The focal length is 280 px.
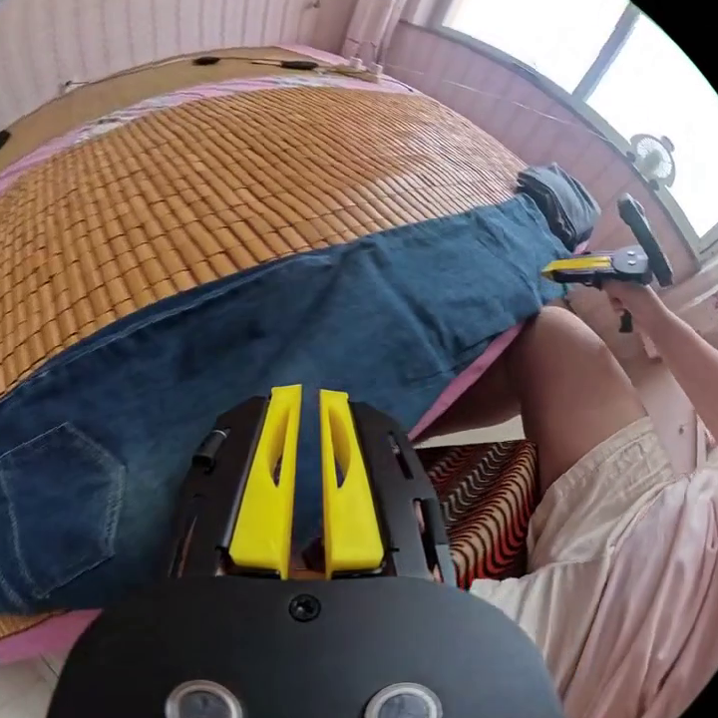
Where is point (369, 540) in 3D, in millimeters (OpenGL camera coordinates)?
(4, -46, -62)

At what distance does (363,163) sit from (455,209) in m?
0.234

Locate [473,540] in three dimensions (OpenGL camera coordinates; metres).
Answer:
(0.159, -0.231, -0.306)

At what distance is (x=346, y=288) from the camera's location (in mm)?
366

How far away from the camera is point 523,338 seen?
54.6 cm

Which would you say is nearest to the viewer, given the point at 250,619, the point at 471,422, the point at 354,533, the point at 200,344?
the point at 250,619

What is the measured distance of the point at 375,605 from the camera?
1.67 inches

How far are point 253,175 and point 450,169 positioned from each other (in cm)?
56.1

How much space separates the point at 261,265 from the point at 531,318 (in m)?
0.534

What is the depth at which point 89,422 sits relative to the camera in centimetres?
18.9

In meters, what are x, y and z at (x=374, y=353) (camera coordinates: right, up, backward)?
(0.019, 0.007, -0.336)

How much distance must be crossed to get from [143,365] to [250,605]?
280mm

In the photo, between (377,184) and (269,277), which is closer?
(269,277)

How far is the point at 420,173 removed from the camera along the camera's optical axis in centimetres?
62.7

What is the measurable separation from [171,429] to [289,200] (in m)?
0.420

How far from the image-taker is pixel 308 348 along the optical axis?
31.0cm

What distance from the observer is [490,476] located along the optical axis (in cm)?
40.4

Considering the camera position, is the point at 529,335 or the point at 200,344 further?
the point at 529,335

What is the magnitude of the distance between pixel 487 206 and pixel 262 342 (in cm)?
65.0

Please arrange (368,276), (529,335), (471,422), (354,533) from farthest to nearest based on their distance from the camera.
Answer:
(471,422) → (529,335) → (368,276) → (354,533)

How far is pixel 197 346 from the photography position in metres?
0.261

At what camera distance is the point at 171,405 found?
0.749 feet
